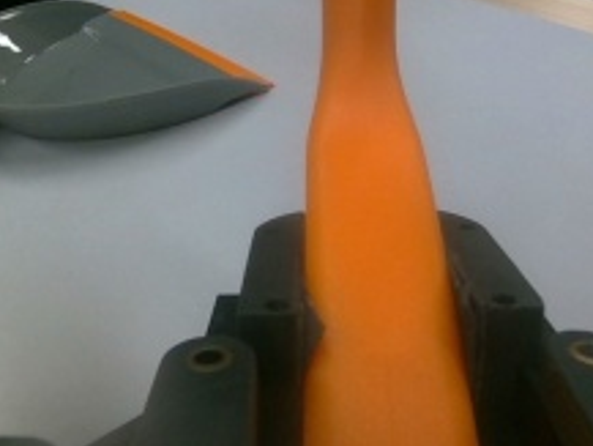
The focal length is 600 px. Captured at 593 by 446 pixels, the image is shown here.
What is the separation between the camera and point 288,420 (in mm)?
79

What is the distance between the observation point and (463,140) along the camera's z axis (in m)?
0.290

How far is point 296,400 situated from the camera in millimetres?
78

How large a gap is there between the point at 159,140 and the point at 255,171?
0.204 ft

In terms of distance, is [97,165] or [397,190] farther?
[97,165]

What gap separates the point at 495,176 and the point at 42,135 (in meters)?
0.231

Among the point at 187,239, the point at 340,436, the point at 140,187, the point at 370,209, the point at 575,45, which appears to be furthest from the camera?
the point at 575,45

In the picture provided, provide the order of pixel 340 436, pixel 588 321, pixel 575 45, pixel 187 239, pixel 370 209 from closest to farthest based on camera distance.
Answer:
1. pixel 340 436
2. pixel 370 209
3. pixel 588 321
4. pixel 187 239
5. pixel 575 45

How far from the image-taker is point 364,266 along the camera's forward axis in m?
0.089

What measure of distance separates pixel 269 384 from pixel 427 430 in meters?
0.021

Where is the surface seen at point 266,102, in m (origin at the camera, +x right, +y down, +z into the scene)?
(-0.017, -0.068, 0.337)

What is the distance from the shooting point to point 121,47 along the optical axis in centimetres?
40.0

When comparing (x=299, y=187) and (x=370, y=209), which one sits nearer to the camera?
(x=370, y=209)

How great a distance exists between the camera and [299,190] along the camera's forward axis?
273mm

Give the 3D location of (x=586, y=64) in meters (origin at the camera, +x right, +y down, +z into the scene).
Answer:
(0.165, -0.090, 0.334)

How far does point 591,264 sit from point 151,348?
0.166m

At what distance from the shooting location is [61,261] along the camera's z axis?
251 millimetres

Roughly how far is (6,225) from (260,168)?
12.0 centimetres

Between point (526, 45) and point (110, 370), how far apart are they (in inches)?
11.85

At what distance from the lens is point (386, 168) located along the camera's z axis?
4.09 inches

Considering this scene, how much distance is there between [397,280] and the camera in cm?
8.7

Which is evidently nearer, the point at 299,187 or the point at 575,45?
the point at 299,187

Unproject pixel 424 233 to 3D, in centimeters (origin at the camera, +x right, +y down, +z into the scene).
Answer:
(2.0, 0.2, 9.3)
